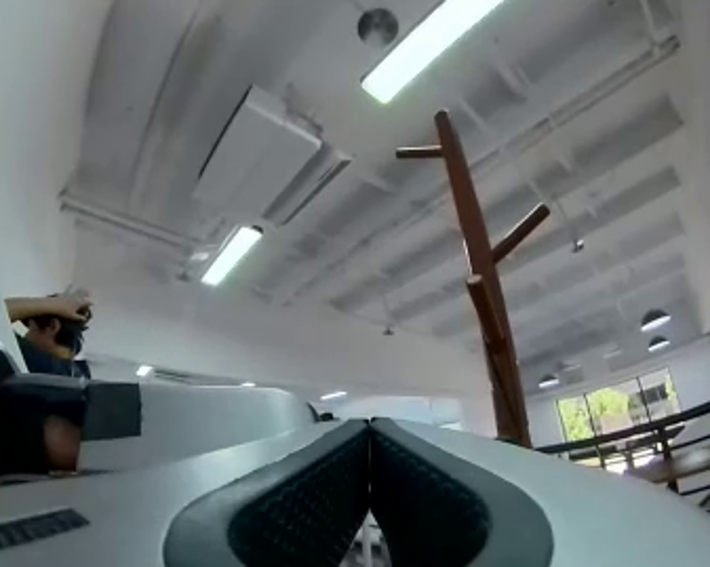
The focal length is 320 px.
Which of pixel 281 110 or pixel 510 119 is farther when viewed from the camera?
pixel 510 119

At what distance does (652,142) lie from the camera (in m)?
2.06

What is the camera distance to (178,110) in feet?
6.02

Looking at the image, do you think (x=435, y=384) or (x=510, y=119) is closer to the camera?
(x=510, y=119)

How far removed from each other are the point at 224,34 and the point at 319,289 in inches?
125.94

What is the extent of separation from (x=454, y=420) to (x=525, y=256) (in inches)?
124.63

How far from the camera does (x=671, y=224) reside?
2.82 m

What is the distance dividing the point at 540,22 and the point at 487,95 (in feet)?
2.05

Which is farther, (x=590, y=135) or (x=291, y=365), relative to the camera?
(x=291, y=365)

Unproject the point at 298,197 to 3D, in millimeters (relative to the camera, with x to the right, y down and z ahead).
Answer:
(-387, -574, 2075)

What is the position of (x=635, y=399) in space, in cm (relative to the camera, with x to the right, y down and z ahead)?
(446.9, 198.9, 393.8)

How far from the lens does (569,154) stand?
93.51 inches

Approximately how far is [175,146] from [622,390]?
263.80 inches

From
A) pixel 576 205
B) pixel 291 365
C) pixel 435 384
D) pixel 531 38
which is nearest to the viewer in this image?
pixel 531 38

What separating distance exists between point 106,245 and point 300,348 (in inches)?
102.33

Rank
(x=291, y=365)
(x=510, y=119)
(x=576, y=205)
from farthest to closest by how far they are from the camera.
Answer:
(x=291, y=365)
(x=576, y=205)
(x=510, y=119)

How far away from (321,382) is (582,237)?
12.145 ft

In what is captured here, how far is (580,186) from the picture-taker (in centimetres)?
264.1

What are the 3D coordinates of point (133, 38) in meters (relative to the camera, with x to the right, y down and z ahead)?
(-1.264, -1.312, 1.299)

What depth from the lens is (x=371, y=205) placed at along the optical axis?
2906 mm

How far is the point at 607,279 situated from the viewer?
3752mm

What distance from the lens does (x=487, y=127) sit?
1.79 meters

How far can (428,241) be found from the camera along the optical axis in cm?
351.2
